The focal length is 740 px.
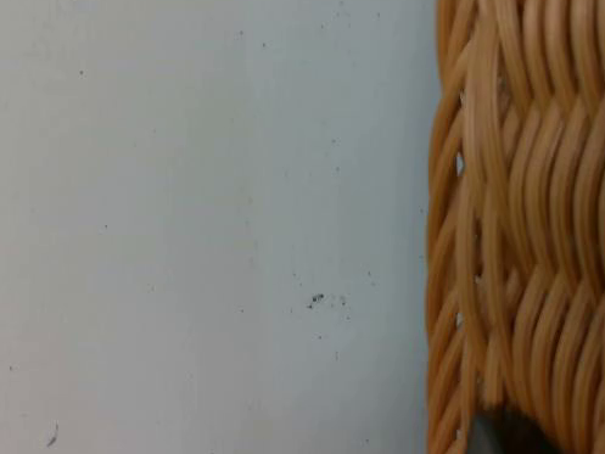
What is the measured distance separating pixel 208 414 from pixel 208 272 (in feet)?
0.153

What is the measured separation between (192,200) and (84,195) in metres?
0.036

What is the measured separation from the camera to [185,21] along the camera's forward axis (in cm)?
22.7

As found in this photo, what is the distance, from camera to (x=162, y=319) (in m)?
0.227

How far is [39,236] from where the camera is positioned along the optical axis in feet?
0.658

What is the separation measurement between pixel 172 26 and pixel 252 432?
13.5 cm

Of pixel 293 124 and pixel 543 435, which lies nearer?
pixel 543 435

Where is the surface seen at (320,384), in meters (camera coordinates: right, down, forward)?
(0.007, 0.057, 0.271)

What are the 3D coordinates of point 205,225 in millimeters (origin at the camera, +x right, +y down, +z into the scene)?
(-31, 0, 235)

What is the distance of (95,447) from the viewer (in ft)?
0.705

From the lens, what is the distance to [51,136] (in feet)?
0.661

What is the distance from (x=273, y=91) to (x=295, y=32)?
22 millimetres

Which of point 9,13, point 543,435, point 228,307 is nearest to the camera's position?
point 543,435

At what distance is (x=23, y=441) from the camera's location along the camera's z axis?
20.1 centimetres

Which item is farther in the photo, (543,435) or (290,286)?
(290,286)

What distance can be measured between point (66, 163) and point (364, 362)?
0.447 ft

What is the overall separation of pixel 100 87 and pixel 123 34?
0.056ft

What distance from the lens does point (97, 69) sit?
20.9cm

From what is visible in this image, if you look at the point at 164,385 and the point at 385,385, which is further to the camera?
the point at 385,385

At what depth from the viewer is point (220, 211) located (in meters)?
0.238

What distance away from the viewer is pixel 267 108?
24.8 cm

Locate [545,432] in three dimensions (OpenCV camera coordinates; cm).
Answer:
(3.4, 2.9, 10.7)

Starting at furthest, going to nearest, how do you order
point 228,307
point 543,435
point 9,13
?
1. point 228,307
2. point 9,13
3. point 543,435
